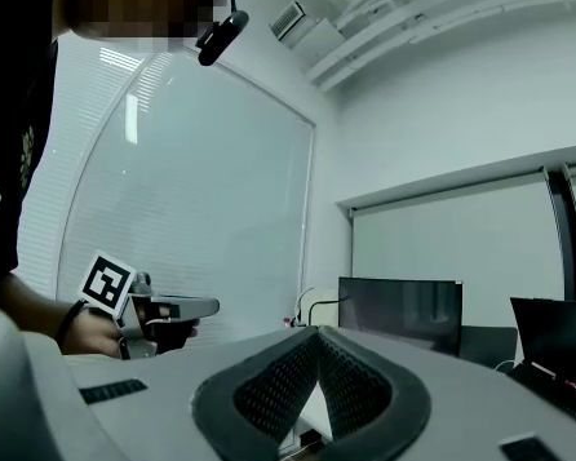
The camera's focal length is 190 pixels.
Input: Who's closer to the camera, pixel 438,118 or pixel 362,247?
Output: pixel 438,118
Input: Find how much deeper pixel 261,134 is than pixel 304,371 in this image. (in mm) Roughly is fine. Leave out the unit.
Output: 1053
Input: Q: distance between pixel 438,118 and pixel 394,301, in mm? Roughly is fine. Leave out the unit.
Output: 1124
